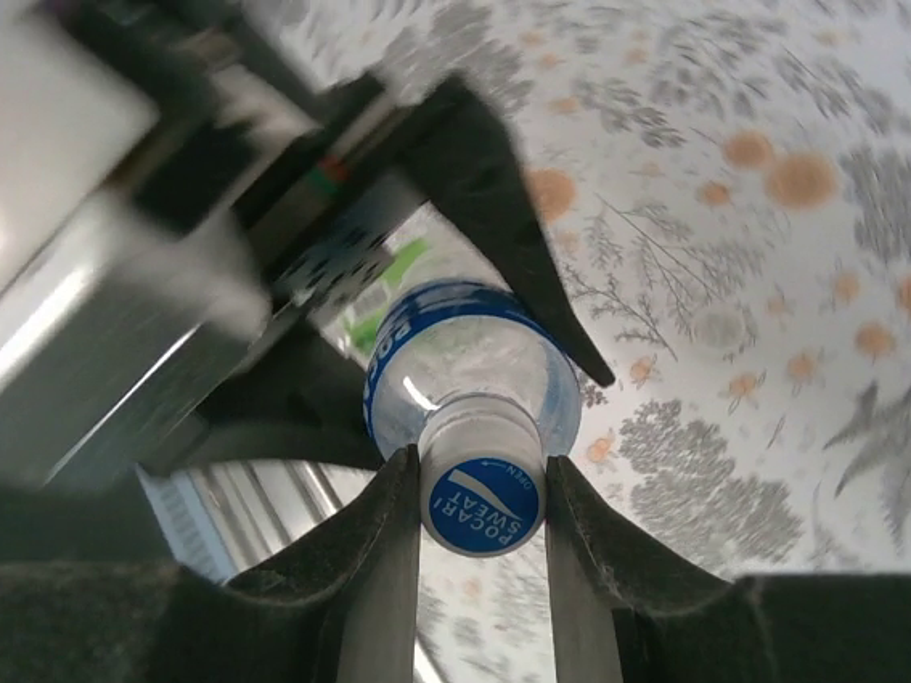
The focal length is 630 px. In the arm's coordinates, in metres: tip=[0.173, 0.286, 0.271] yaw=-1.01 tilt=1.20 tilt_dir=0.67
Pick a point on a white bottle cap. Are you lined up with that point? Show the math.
White bottle cap: at (482, 462)
Going straight down, the gripper lands at: (487, 464)
Error right in the image ≈ 0.003 m
Error up in the image ≈ -0.002 m
Image right, in the arm's axes = (cos(yaw), sin(yaw)) = (cos(-1.01), sin(-1.01)) = (0.532, -0.847)
Image up, in the arm's axes = (-sin(yaw), cos(yaw)) = (0.847, 0.532)
Move = error right · image right + error up · image up = 0.003 · (0.532, -0.847) + (-0.002) · (0.847, 0.532) = (0.000, -0.004) m
Goal = tip + move = (0.173, 0.286) + (0.000, -0.004) = (0.173, 0.282) m
Distance to move = √(0.000² + (-0.004)²) = 0.004 m
Lined up (within 0.02 m)? 0.004 < 0.02, so yes
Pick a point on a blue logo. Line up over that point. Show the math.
Blue logo: at (482, 505)
Going straight down, the gripper lands at: (487, 464)
Error right in the image ≈ 0.002 m
Error up in the image ≈ -0.010 m
Image right, in the arm's axes = (cos(yaw), sin(yaw)) = (cos(-1.01), sin(-1.01)) = (0.532, -0.847)
Image up, in the arm's axes = (-sin(yaw), cos(yaw)) = (0.847, 0.532)
Move = error right · image right + error up · image up = 0.002 · (0.532, -0.847) + (-0.010) · (0.847, 0.532) = (-0.007, -0.007) m
Goal = tip + move = (0.173, 0.286) + (-0.007, -0.007) = (0.166, 0.279) m
Distance to move = √((-0.007)² + (-0.007)²) = 0.010 m
Already lined up (within 0.02 m)? 0.010 < 0.02, so yes
